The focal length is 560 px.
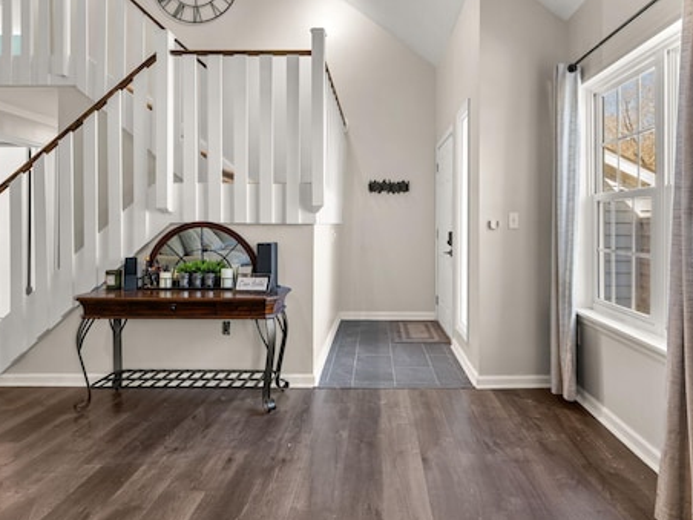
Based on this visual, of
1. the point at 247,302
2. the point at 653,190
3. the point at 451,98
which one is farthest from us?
the point at 451,98

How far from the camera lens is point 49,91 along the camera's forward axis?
6.16 meters

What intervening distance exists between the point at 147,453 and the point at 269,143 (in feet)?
6.79

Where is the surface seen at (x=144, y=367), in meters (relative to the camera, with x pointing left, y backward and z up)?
(1.38, -3.91, -0.74)

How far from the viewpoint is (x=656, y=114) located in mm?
2668

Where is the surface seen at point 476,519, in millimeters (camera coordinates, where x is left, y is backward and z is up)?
(-491, -2090, -977)

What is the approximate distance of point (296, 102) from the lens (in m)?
3.82

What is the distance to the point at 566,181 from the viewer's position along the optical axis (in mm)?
3361

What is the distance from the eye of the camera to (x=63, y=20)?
4756 mm

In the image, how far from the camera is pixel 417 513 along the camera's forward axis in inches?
84.4

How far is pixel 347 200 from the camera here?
250 inches

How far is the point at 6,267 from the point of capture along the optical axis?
6135mm

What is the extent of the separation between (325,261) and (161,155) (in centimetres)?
157

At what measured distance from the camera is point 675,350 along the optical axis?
197 cm

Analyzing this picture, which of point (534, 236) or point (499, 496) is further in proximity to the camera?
point (534, 236)

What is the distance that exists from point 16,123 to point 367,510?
5.76 m

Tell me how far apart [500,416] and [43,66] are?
461cm

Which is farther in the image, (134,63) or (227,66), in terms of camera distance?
(134,63)

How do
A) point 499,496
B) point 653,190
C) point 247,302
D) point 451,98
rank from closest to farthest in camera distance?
point 499,496, point 653,190, point 247,302, point 451,98

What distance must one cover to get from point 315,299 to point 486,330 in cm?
121

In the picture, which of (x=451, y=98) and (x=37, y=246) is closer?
(x=37, y=246)

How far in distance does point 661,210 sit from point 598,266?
838 mm

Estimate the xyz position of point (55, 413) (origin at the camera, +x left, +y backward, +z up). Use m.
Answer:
(1.70, -3.37, -0.90)
